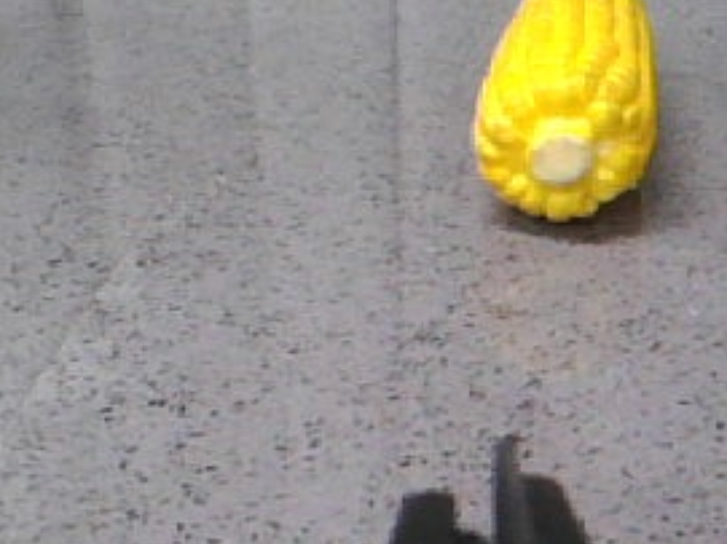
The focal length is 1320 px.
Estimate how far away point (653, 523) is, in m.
0.252
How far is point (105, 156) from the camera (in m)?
0.408
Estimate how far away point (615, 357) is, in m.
0.305
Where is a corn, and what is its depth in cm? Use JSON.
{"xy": [567, 111], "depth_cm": 34.5}
